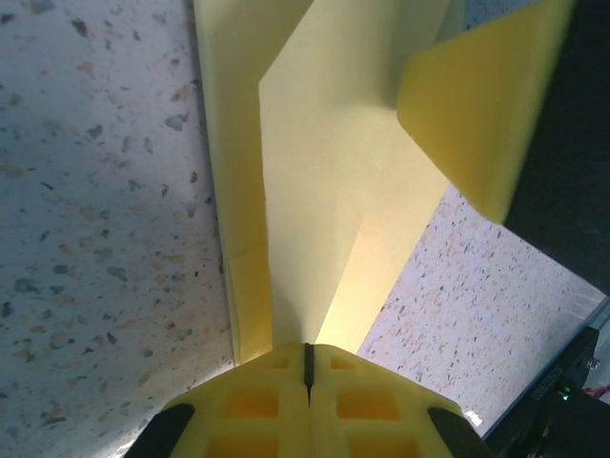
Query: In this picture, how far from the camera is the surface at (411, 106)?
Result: 9cm
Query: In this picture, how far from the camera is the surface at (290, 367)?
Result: 8cm
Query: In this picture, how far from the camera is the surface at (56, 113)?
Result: 6cm
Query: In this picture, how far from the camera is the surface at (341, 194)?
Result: 9cm
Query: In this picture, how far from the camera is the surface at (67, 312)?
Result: 7cm
